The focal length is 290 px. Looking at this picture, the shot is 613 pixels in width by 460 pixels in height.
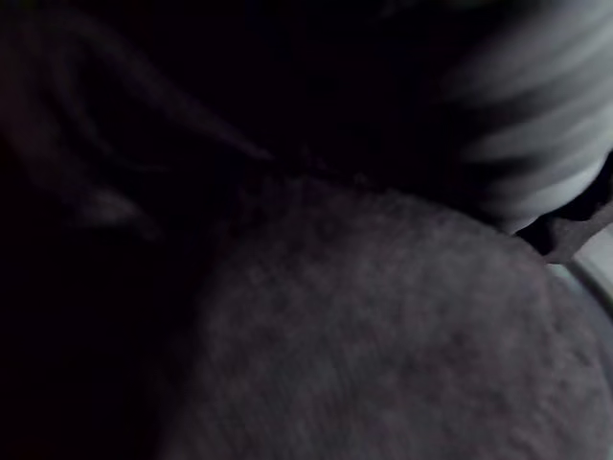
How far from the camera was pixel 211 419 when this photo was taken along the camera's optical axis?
0.247 ft

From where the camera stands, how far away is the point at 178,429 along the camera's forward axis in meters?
0.071

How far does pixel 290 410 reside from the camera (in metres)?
0.085

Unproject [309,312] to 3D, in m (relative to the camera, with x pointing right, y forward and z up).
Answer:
(-0.001, 0.083, -0.021)

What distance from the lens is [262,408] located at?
0.273 feet

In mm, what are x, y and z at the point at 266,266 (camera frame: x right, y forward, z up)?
(-14, 83, -8)

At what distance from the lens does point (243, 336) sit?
0.085 metres

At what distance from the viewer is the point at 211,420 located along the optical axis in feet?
0.245

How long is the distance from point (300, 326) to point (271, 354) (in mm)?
13

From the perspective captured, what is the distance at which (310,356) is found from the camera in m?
0.088

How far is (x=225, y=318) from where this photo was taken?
3.38 inches

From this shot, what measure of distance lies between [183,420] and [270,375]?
0.97 inches

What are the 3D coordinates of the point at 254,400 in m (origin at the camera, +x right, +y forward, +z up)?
(-0.017, 0.084, -0.046)

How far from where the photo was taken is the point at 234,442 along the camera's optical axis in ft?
0.256
